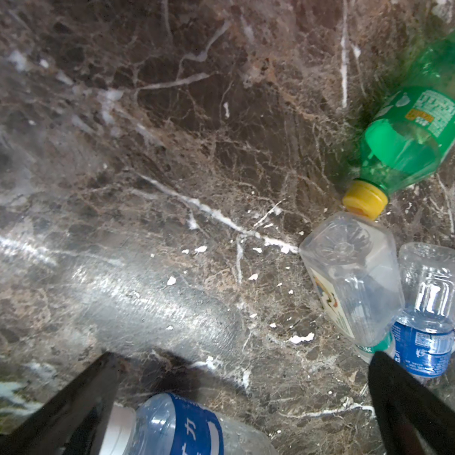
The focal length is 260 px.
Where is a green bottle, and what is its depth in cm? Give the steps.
Position in the image: (411, 135)
Edges: (388, 101), (451, 145)
Size in the image = √((451 - 388)² + (145 - 101)²) = 77 px
True size ≈ 5.6 cm
Distance from the camera = focal length · true size / size in the image = 260 · 5.6 / 77 = 18.9 cm
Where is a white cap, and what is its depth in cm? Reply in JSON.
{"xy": [123, 419], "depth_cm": 16.0}
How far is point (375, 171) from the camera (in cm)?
19.9
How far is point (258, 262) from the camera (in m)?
0.219
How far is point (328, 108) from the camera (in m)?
0.214
